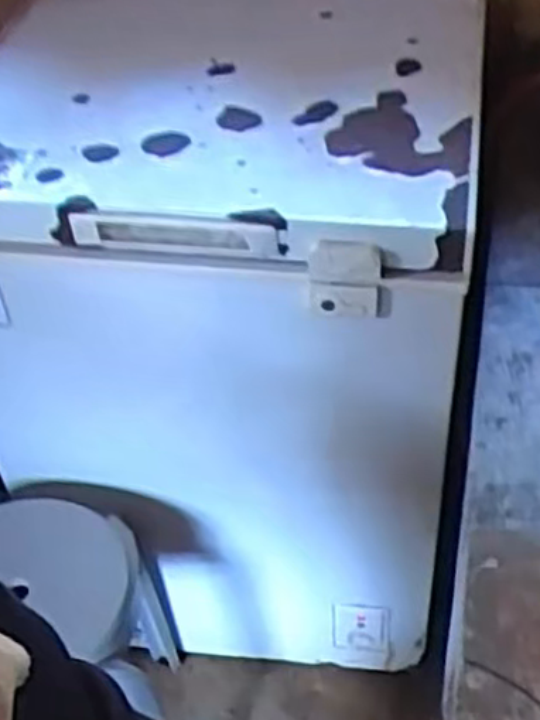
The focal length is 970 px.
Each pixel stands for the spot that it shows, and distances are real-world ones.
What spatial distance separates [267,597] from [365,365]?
508 millimetres

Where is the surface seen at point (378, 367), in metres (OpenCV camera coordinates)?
(0.116, 0.008, 1.035)

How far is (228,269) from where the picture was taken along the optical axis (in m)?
0.99

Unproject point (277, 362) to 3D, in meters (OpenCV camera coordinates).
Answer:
(0.009, 0.004, 1.063)

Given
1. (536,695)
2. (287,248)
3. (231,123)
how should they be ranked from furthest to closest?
(231,123), (287,248), (536,695)

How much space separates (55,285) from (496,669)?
0.67 metres

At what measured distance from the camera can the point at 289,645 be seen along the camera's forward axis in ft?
4.86

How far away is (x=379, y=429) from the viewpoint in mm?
1093

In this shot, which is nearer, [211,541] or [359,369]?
[359,369]

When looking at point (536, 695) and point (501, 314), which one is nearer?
point (536, 695)

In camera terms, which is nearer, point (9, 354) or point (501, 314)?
point (501, 314)

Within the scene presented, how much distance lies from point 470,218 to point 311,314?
19.0cm

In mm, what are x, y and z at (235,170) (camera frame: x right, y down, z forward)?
(-34, -191, 1011)

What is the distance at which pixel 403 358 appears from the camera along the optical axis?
101.5 cm

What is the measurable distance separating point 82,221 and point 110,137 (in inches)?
4.77

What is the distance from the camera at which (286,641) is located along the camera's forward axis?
147.7cm

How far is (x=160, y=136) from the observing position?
1067mm

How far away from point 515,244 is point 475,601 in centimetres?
53.8

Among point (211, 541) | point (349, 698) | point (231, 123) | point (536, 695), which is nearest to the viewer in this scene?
point (536, 695)

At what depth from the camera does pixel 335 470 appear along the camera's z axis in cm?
115.5

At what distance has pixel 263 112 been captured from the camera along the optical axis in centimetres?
109.1

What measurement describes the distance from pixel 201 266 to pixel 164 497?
0.37m

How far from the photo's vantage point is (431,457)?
1.09 metres
